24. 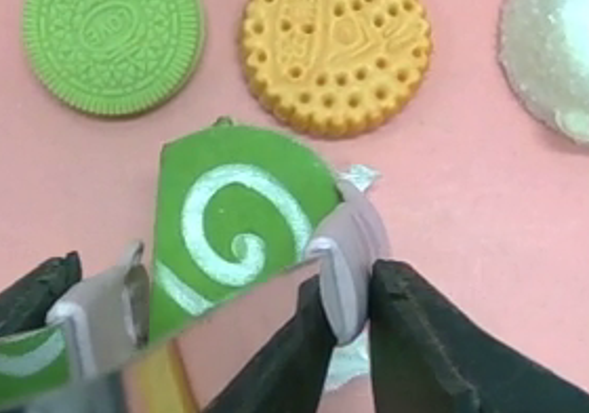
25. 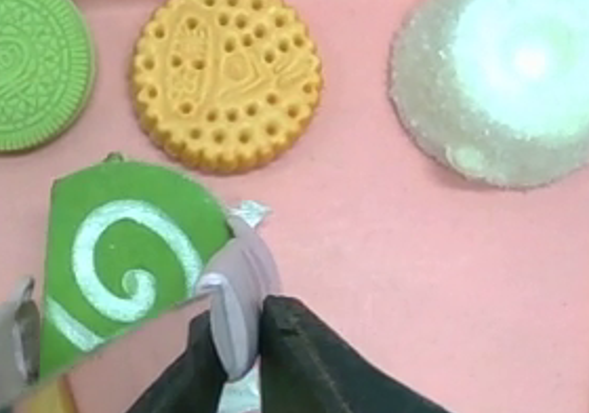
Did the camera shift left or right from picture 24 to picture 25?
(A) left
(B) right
(B)
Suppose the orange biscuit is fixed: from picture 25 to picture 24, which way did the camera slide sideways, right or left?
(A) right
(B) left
(B)
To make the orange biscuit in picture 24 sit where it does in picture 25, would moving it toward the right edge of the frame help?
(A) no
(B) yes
(A)
